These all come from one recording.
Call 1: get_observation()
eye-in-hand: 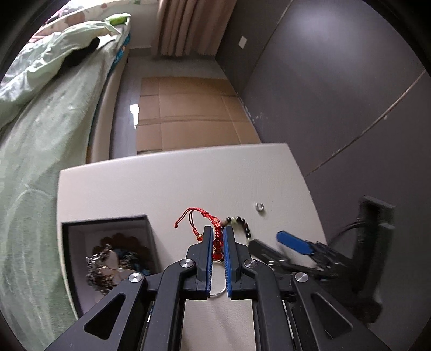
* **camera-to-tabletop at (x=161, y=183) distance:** 22.6 cm
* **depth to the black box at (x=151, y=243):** 14.3 cm
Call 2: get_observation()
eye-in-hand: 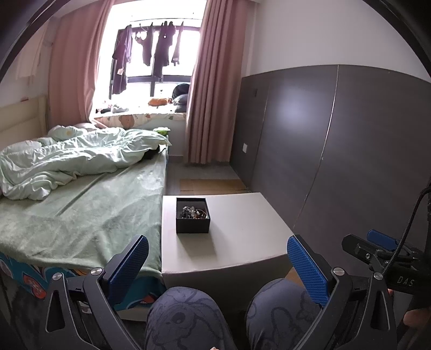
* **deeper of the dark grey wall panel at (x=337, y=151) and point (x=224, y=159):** point (x=224, y=159)
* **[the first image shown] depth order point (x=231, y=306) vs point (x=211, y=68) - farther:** point (x=211, y=68)
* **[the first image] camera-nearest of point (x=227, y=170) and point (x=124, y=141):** point (x=227, y=170)
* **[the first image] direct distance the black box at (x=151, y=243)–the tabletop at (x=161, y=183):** 10.2 cm
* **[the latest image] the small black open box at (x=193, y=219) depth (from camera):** 47.4 cm
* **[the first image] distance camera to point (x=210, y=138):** 85.1 cm
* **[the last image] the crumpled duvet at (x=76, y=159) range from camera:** 66.6 cm
